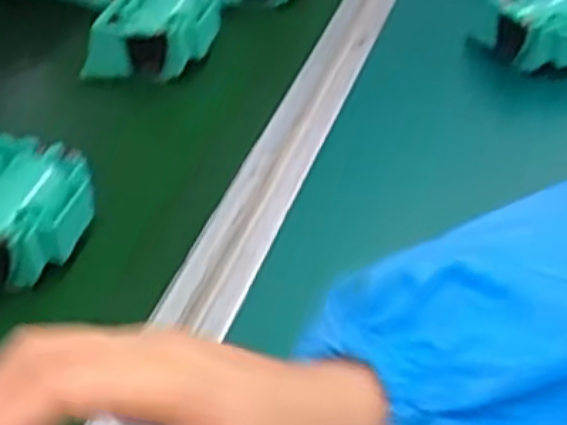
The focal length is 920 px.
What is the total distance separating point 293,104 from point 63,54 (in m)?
0.19

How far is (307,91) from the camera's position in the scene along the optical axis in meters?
0.56

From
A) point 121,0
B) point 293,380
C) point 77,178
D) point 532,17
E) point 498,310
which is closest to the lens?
point 293,380

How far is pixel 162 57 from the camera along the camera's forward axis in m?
0.58

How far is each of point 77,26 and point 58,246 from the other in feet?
0.83

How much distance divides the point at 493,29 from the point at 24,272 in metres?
0.33

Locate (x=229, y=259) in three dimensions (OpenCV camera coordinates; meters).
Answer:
(-0.027, 0.024, 0.471)

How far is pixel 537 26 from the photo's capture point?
21.54 inches

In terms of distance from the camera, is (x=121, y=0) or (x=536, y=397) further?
(x=121, y=0)

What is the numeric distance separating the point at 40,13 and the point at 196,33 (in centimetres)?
16.3

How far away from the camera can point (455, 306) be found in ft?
1.04

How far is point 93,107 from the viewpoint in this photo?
0.61 metres

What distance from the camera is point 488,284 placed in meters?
0.32

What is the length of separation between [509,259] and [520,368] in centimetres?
4.9

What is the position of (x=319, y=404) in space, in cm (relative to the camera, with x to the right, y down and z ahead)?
(1.1, 5.9, 27.9)

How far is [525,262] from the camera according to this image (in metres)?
0.33

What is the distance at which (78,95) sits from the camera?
2.027 ft

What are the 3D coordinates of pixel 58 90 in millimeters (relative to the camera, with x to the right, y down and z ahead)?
(-148, -80, 621)

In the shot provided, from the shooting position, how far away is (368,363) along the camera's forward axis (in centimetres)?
30.4

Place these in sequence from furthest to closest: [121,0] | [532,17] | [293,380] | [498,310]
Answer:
[121,0]
[532,17]
[498,310]
[293,380]

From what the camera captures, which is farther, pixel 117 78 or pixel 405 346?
pixel 117 78

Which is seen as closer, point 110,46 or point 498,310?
point 498,310

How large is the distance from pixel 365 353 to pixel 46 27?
0.46 metres
